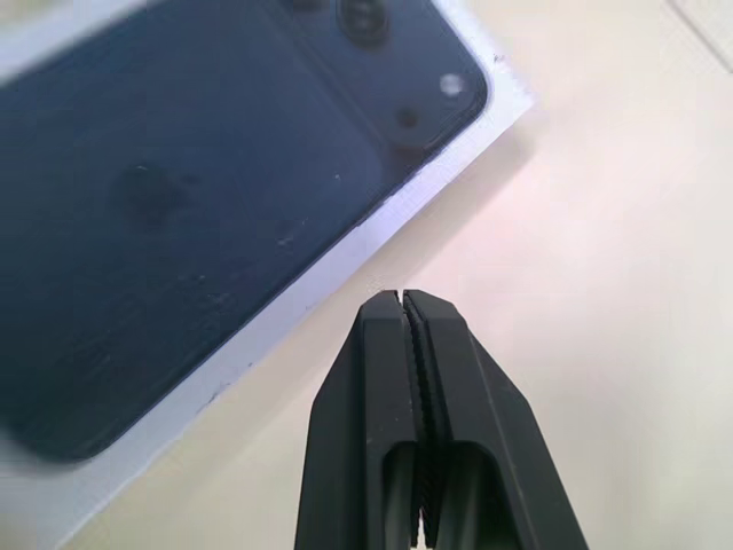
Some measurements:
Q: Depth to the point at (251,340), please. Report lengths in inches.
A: Estimated at 4.5 in.
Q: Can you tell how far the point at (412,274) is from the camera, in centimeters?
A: Approximately 14.4 cm.
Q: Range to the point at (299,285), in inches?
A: The camera is 4.7 in from the point at (299,285).
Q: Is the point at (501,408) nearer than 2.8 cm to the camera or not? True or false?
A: false
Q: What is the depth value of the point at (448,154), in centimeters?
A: About 13.6 cm from the camera.
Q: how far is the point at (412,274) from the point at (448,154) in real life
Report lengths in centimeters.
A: Estimated: 3.8 cm.
